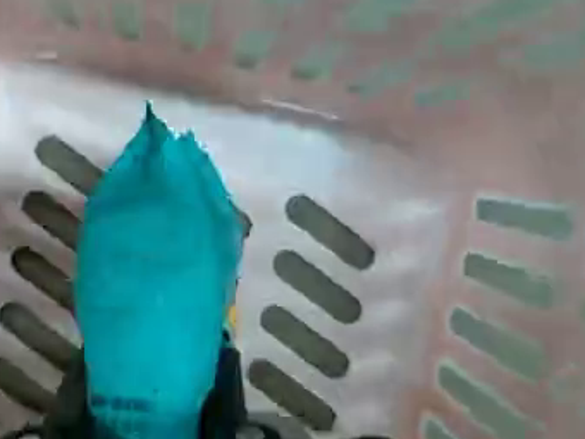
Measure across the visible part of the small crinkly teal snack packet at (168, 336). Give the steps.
Actual size ≈ 2.7 cm
Edges: (80, 322), (221, 345)
Apparent size = √((221 − 80)² + (345 − 322)²) = 143 px
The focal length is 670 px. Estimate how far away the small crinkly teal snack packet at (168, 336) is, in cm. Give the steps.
Distance = focal length × actual size ÷ apparent size = 670 × 2.7 ÷ 143 = 12.7 cm
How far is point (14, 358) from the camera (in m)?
0.214
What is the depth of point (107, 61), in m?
0.207
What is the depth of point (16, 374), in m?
0.214
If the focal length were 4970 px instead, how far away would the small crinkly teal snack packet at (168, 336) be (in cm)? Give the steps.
Distance = focal length × actual size ÷ apparent size = 4970 × 2.7 ÷ 143 = 93.8 cm
